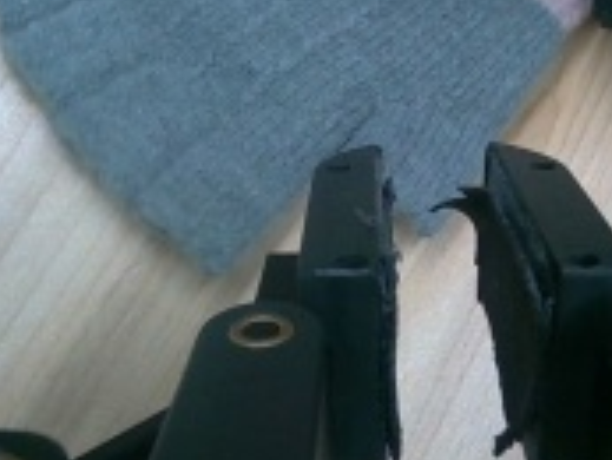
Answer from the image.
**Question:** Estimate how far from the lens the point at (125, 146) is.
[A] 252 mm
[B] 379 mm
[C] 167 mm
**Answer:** [C]

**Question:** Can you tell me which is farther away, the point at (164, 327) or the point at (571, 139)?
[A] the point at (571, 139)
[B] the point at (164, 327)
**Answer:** [A]

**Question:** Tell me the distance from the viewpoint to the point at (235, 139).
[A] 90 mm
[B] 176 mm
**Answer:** [B]

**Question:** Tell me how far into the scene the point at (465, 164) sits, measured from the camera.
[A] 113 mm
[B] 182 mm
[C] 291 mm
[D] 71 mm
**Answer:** [B]

